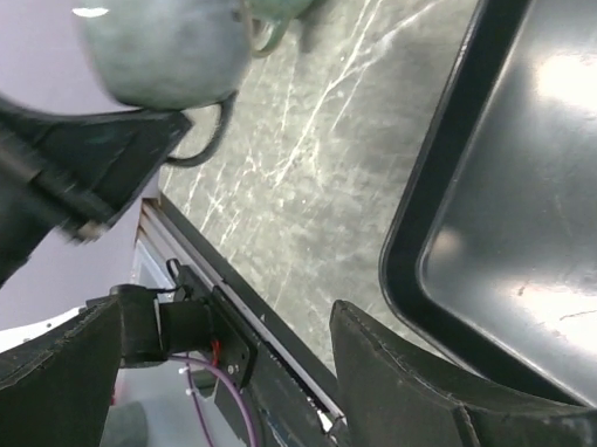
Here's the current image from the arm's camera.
The TCP must translate sideways to align with the black tray located at [494, 259], by sixteen centimetres right.
The picture puts the black tray located at [494, 259] at a depth of twenty-seven centimetres.
